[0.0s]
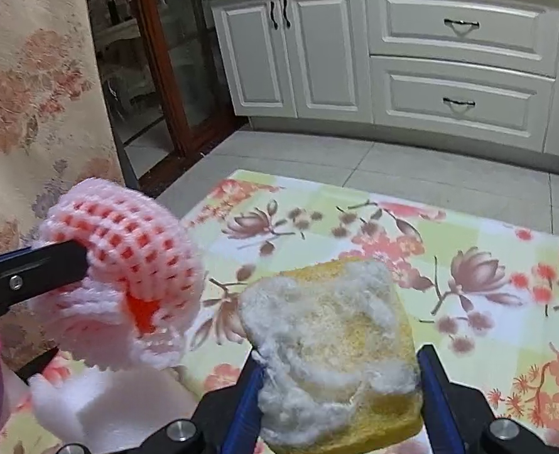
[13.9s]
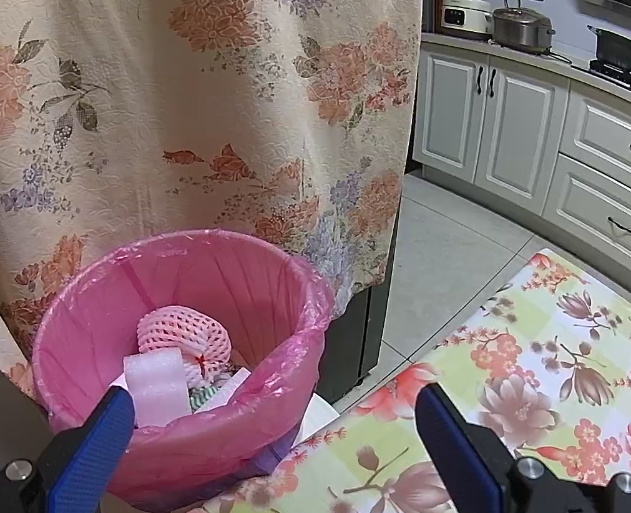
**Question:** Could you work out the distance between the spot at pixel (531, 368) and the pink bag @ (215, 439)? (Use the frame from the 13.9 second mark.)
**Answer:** Roughly 29.1 cm in a straight line.

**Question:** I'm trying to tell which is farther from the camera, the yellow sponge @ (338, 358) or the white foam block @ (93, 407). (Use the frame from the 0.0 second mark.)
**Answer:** The white foam block lies farther out.

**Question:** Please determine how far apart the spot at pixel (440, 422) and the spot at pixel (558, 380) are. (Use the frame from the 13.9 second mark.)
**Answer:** Close to 29.7 cm.

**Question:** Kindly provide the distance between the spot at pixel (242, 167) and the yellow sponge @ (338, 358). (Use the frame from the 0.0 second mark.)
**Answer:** About 168.7 cm.

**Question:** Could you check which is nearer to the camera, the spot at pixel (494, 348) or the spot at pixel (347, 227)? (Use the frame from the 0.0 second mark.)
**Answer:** the spot at pixel (494, 348)

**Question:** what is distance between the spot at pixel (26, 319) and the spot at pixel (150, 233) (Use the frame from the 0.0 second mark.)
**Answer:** Close to 45.7 cm.

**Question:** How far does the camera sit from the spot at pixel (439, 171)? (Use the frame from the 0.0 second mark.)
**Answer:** Its depth is about 144.1 cm.

